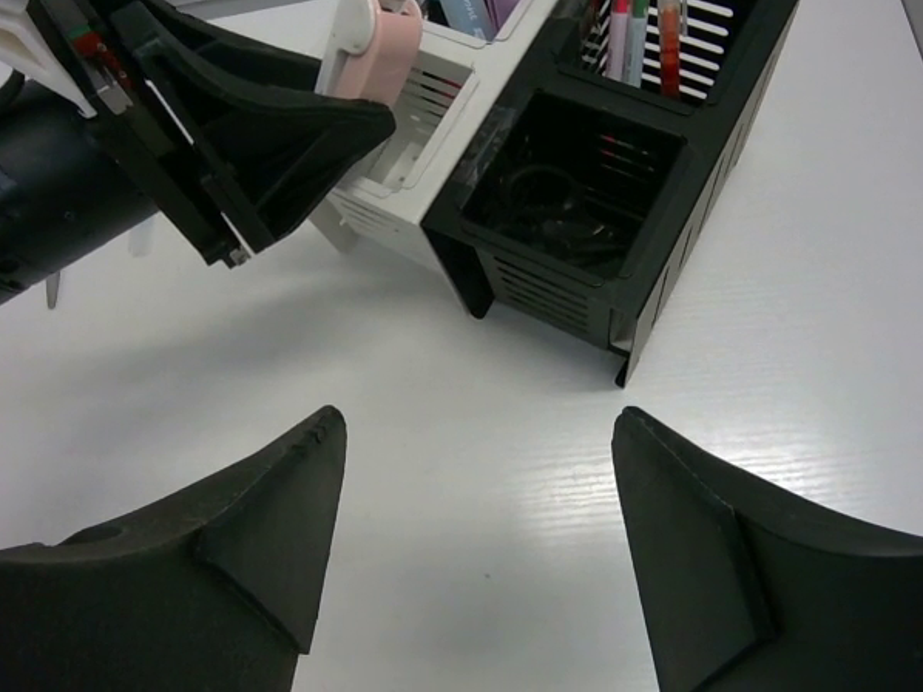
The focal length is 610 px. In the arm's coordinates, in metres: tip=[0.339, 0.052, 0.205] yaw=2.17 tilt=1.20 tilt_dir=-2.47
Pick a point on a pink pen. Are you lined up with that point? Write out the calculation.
Pink pen: at (624, 0)
Going straight down, the gripper lands at: (550, 494)
Error right in the image ≈ 0.058 m
Error up in the image ≈ 0.235 m
Image right, in the arm's axes = (cos(yaw), sin(yaw)) = (cos(2.17), sin(2.17)) = (-0.564, 0.826)
Image up, in the arm's axes = (-sin(yaw), cos(yaw)) = (-0.826, -0.564)
Move = error right · image right + error up · image up = 0.058 · (-0.564, 0.826) + 0.235 · (-0.826, -0.564) = (-0.227, -0.085) m
New position = tip + move = (0.339, 0.052) + (-0.227, -0.085) = (0.112, -0.033) m
Distance to move = √((-0.227)² + (-0.085)²) = 0.242 m
Lined up (within 0.02 m)? 0.242 ≥ 0.02, so no
